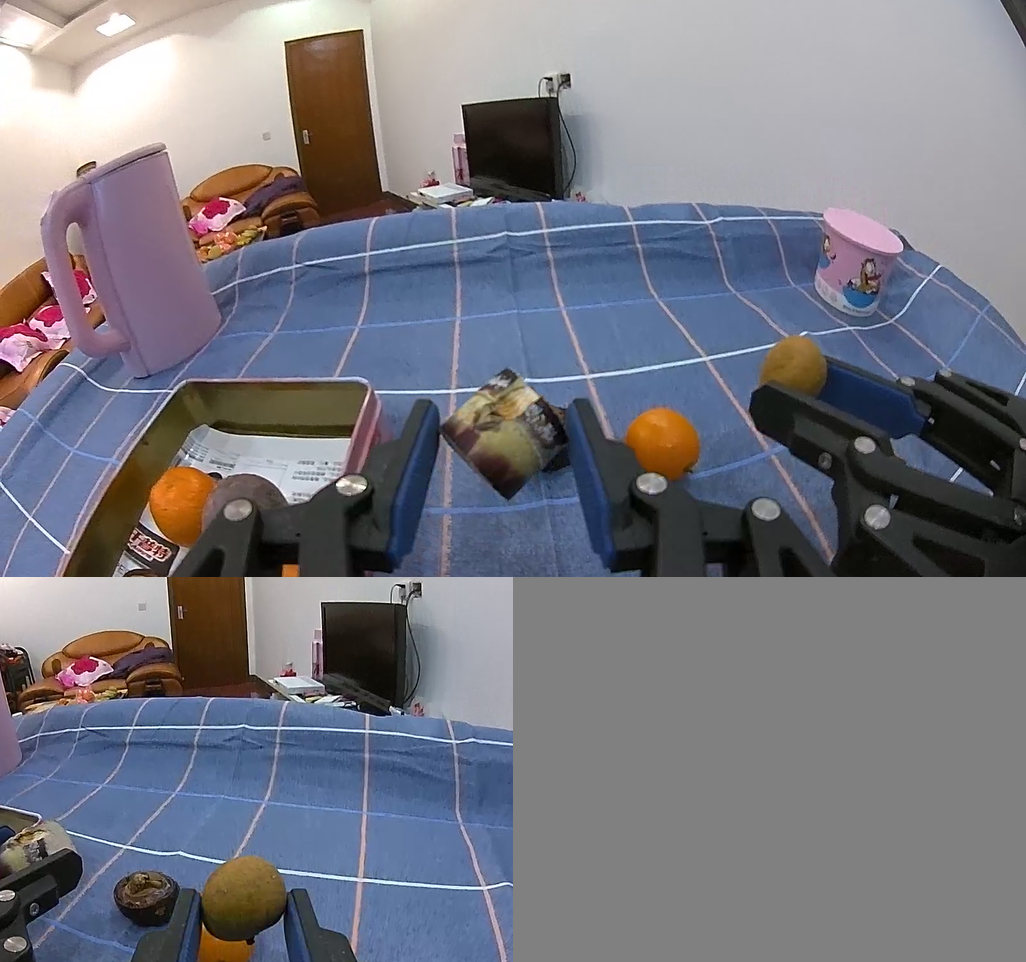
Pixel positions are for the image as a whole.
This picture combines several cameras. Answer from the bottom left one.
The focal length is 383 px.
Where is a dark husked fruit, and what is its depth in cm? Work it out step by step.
Location: (146, 897)
Edge pixels: (136, 925), (152, 870)
Size in pixels = √((152 - 136)² + (925 - 870)²) = 57 px
True size ≈ 3.5 cm
Depth = focal length · true size / size in pixels = 383 · 3.5 / 57 = 23.5 cm
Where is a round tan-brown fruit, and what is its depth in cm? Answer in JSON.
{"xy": [243, 897], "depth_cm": 10.9}
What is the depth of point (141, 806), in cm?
34.8
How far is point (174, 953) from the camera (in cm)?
8.7
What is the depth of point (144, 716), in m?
0.442
